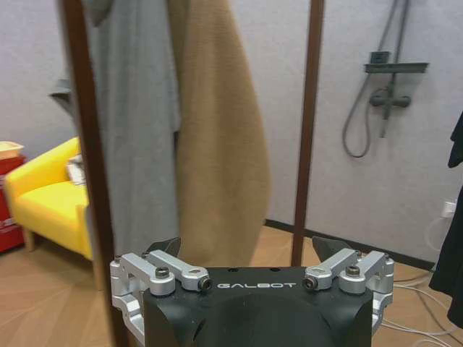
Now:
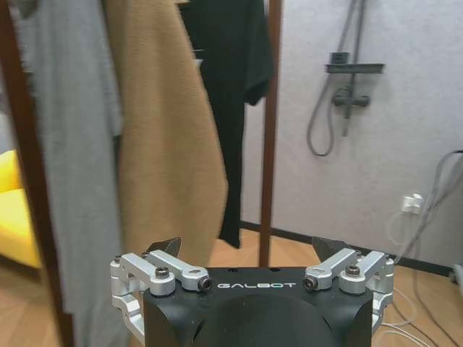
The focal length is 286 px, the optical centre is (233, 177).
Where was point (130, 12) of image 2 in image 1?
[192, 18]
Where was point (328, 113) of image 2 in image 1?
[365, 113]
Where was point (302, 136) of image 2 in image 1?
[337, 137]
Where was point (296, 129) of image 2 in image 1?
[331, 130]
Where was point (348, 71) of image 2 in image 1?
[388, 70]
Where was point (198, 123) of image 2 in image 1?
[249, 121]
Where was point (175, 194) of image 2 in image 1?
[225, 188]
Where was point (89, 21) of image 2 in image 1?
[158, 27]
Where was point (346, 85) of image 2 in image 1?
[386, 85]
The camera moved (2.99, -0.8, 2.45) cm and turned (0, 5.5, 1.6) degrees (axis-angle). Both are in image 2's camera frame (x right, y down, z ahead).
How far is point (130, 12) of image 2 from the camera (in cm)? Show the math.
In image 1: (192, 18)
Lens distortion: small
Corrected for the turn = (192, 18) rotated by (0, -5.5, -1.6) degrees = (159, 17)
Shift in x = 159 - 130 = 29 px
Pixels from centre = 159 - 233 = -74 px
Depth = (focal length * move right - pixels from centre * move ahead) / shift = (286 * 2.99 - (-74) * 2.45) / 29 = (855.14 - (-181.3)) / 29 = 1036.44 / 29 = 35.7 cm
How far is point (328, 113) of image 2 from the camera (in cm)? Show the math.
In image 1: (365, 113)
Lens distortion: small
Corrected for the turn = (365, 113) rotated by (0, -5.5, -1.6) degrees = (331, 112)
Shift in x = 331 - 328 = 3 px, too small to triangulate
Depth: about 163.8 cm
